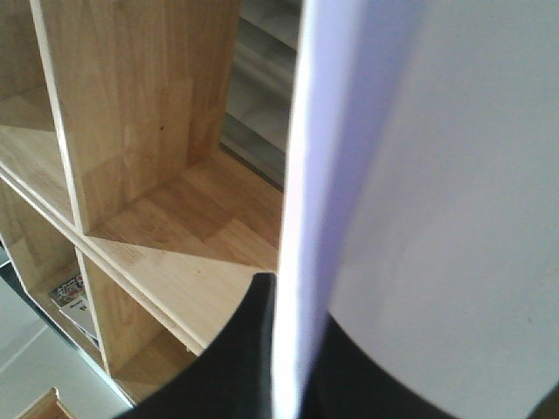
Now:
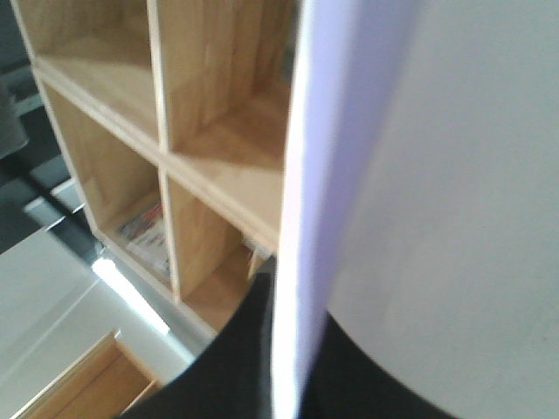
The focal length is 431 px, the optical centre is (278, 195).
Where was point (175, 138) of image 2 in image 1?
[90, 220]
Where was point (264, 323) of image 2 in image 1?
on the gripper
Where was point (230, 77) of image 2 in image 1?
[157, 153]
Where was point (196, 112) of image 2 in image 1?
[118, 190]
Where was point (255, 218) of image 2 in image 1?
[173, 312]
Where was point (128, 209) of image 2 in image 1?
[65, 269]
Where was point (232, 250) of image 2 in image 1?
hidden
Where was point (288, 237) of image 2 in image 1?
moved
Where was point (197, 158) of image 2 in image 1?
[116, 240]
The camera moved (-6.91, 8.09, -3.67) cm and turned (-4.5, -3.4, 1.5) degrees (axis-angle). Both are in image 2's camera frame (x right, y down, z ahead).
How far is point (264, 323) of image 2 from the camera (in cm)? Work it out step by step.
Same point in image 1: it moves with the camera, so can't triangulate
Depth ≈ 8.8 cm
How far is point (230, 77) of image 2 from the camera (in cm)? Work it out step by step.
Same point in image 1: (157, 153)
Lens distortion: small
With the camera's turn undone = (157, 153) rotated by (4.5, 3.4, -1.5) degrees = (182, 122)
Shift in x = 182 − 230 = -48 px
Pixels from centre = 182 − 278 = -96 px
Depth = (focal length × move right − pixels from centre × move ahead) ÷ shift = (431 × (-6.91) − (-96) × (-3.67)) ÷ (-48) = (-2978.21 − 352.32) ÷ (-48) = -3330.53 ÷ (-48) = 69.4 cm
